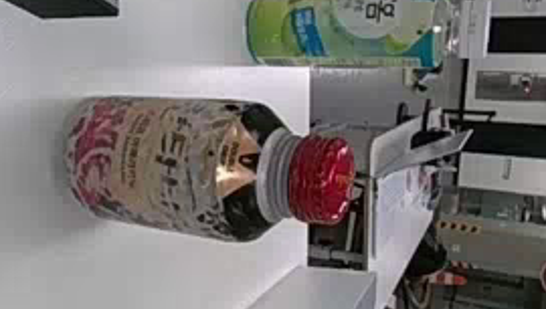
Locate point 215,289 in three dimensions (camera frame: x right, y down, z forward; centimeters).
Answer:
(-4.4, 10.6, 34.3)

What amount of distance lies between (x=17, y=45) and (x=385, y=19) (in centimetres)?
21.4

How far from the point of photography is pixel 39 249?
21.3 centimetres

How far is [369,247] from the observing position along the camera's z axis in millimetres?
1159

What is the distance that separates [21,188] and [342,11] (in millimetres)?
224

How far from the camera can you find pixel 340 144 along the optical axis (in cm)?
18.1

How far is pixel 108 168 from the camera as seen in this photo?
198mm

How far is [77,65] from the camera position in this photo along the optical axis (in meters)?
0.226

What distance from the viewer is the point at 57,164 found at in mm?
218

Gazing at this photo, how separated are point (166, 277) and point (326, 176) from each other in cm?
16.7

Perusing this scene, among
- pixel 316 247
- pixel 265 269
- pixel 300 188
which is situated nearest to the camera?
pixel 300 188

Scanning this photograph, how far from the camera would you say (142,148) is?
7.50 inches

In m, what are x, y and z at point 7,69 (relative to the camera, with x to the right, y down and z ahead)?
(-0.108, -0.035, 0.197)

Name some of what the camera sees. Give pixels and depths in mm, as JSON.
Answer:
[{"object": "bottle", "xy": [172, 168], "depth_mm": 182}]

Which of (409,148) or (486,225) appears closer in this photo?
(409,148)

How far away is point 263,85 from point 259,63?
0.081ft

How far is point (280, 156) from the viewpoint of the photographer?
17.8 centimetres
